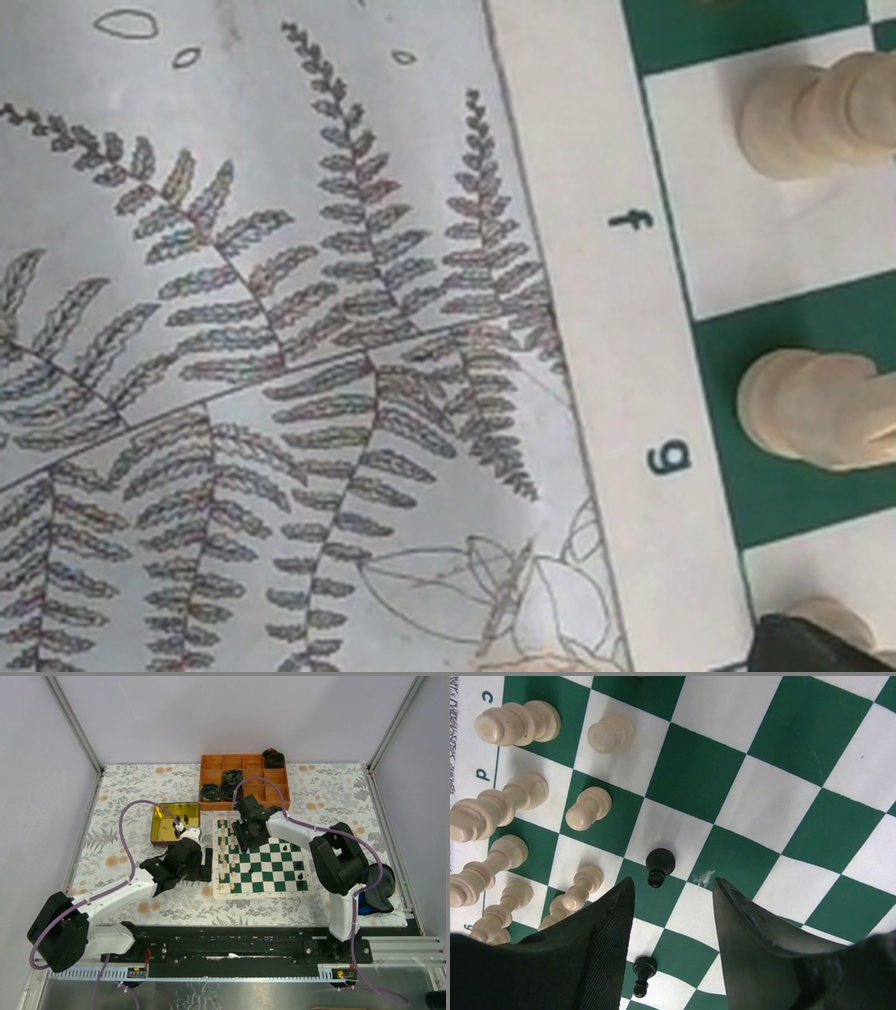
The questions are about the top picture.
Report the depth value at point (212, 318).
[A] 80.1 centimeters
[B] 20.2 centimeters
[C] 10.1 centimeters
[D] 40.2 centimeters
B
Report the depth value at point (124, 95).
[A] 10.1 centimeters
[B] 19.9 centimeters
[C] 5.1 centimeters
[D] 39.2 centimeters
B
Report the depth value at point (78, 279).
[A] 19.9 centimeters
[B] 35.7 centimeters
A
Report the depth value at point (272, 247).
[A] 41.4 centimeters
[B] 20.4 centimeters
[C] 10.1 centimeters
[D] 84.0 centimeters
B
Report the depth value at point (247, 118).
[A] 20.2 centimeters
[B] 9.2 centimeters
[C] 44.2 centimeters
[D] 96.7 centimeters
A
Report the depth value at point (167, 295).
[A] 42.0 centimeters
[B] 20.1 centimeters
B
